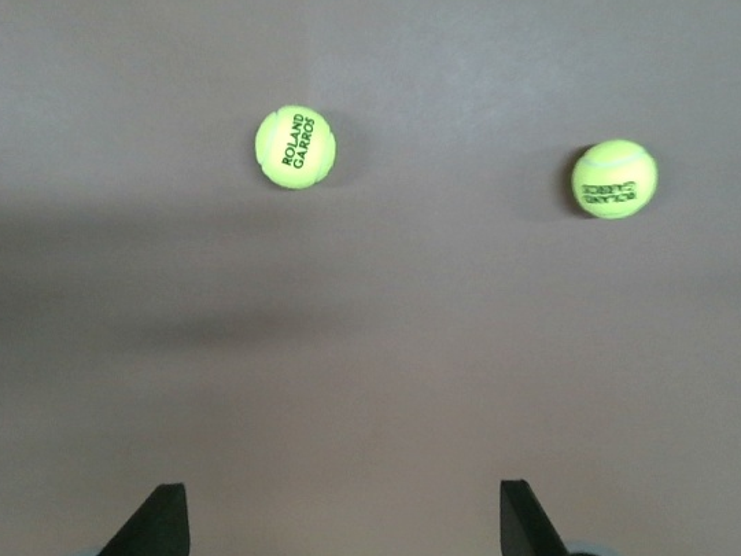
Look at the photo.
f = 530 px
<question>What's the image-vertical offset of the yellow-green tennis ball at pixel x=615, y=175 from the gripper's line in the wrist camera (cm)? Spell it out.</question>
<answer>Thirteen centimetres up.</answer>
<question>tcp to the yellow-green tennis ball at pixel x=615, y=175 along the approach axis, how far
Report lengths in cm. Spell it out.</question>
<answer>Thirty centimetres.</answer>
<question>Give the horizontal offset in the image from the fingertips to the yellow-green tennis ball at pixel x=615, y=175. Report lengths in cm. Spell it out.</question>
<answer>Twenty-one centimetres right.</answer>
